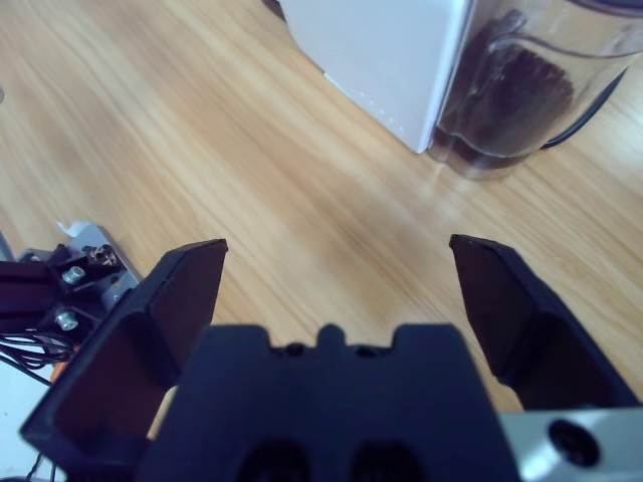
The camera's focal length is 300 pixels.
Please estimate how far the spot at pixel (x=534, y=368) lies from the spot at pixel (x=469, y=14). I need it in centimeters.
14.8 cm
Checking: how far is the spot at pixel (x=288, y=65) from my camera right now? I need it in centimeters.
29.8 cm
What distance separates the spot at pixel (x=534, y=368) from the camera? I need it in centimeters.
7.8 cm
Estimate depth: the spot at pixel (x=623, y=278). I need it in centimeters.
22.7 cm
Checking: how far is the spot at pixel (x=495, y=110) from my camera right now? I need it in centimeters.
17.3 cm
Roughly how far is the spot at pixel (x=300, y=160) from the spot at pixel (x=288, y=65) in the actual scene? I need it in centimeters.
10.2 cm
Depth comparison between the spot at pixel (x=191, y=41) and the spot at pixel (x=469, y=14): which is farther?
the spot at pixel (x=191, y=41)
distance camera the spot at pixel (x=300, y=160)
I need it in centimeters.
28.3 cm
